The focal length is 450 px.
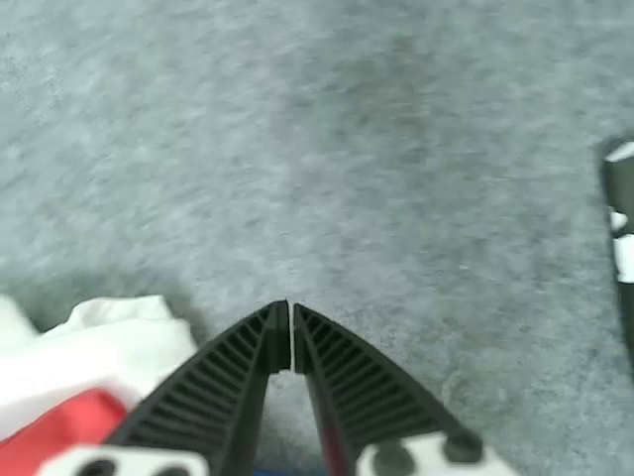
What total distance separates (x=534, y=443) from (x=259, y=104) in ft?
0.77

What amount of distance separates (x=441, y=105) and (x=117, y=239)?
0.621 feet

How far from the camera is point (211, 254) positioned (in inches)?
9.69

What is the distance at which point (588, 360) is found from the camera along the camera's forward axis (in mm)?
235

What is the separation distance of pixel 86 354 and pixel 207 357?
5.00 inches

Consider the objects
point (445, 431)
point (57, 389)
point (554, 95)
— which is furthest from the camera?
point (554, 95)

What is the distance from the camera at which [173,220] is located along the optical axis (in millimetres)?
247

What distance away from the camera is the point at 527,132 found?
230mm

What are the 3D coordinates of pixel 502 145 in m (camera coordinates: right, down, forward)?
(0.097, -0.048, 0.232)

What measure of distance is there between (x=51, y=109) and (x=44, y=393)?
0.15m

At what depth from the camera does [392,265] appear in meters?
0.24

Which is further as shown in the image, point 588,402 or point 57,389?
point 588,402

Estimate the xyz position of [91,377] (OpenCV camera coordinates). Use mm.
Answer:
(-100, 62, 200)

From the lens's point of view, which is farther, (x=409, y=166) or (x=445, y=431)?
(x=409, y=166)

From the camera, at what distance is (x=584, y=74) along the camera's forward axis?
8.92 inches

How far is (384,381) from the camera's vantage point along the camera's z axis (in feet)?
0.31

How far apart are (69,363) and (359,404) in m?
0.16

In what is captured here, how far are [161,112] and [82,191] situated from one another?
6.3 cm

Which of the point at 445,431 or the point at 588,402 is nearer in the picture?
the point at 445,431

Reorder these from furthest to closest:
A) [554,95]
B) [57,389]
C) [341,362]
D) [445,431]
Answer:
1. [554,95]
2. [57,389]
3. [341,362]
4. [445,431]

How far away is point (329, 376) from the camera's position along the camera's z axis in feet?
0.33

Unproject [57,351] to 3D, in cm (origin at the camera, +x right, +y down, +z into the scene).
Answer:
(-11.6, 5.1, 20.2)

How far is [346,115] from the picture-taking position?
0.24 meters
